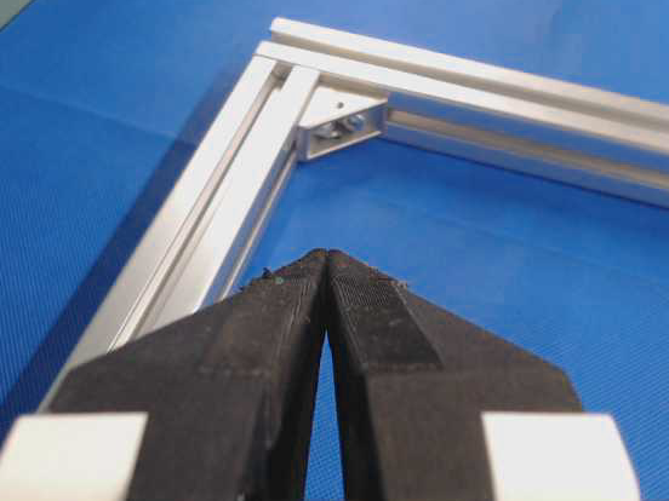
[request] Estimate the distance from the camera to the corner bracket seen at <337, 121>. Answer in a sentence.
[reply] The camera is 12 inches from the corner bracket seen at <337, 121>.
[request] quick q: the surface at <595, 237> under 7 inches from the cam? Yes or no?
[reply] no
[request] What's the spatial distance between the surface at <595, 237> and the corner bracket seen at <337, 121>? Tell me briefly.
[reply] 4 inches
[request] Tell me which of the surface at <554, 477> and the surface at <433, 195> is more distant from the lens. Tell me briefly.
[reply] Looks like the surface at <433, 195>.
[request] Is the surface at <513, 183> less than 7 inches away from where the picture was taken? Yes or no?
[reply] no
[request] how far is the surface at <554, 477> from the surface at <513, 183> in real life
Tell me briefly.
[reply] They're about 10 inches apart.
